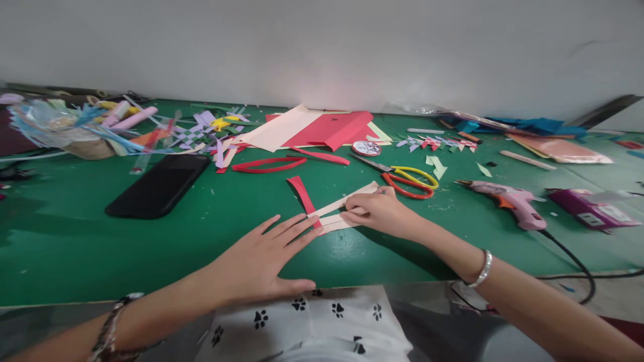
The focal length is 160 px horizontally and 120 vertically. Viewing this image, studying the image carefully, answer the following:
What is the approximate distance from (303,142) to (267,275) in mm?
336

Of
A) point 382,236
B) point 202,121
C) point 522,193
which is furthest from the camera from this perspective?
point 202,121

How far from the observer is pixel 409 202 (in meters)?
0.29

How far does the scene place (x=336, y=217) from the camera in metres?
0.26

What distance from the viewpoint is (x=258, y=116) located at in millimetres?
467

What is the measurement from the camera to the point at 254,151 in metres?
0.36

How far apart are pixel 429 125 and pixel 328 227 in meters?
0.57

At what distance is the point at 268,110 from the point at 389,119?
399 millimetres

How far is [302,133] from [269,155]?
0.13m

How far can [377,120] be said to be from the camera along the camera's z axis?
52.8 centimetres

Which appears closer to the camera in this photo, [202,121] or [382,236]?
[382,236]

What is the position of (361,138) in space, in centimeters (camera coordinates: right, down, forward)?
(11.9, -14.6, 42.4)

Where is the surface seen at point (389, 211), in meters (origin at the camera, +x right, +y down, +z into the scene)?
(0.094, 0.053, 0.207)

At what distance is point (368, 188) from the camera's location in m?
0.28

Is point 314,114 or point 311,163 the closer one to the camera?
point 311,163

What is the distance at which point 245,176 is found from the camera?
0.992ft

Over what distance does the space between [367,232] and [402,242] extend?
4.9 cm

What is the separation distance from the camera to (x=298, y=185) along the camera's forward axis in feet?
0.95

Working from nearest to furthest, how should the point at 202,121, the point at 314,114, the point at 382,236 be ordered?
1. the point at 382,236
2. the point at 202,121
3. the point at 314,114

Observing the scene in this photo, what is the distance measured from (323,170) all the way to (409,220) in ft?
0.63

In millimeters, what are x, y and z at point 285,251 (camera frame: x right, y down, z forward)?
(-39, 118, 200)

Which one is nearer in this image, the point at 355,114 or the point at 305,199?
the point at 305,199

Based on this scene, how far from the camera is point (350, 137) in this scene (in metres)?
0.43
